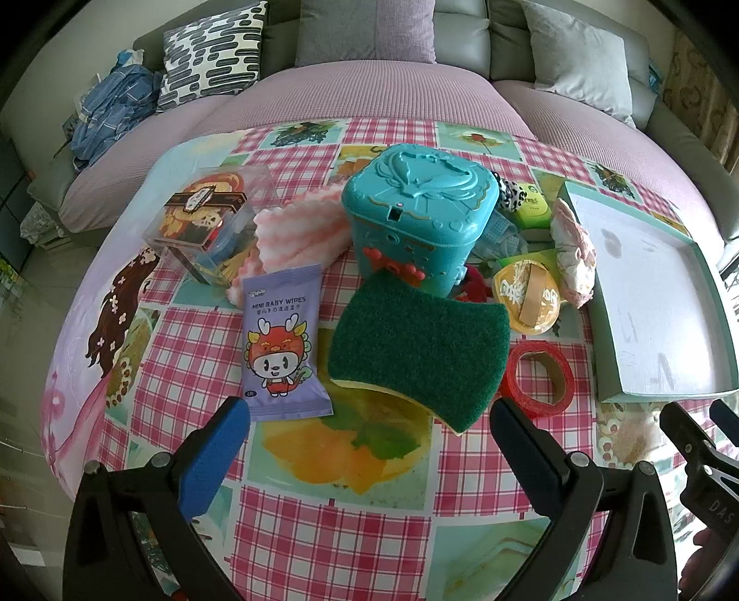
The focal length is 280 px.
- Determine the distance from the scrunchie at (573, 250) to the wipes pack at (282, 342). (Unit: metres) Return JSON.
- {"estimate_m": 0.209}
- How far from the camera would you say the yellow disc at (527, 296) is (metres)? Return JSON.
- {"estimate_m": 0.158}
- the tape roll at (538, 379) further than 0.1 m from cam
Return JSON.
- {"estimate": true}
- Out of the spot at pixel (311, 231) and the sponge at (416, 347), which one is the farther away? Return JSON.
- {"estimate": "spot at pixel (311, 231)"}
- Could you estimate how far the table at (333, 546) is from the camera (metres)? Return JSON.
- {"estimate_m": 0.130}
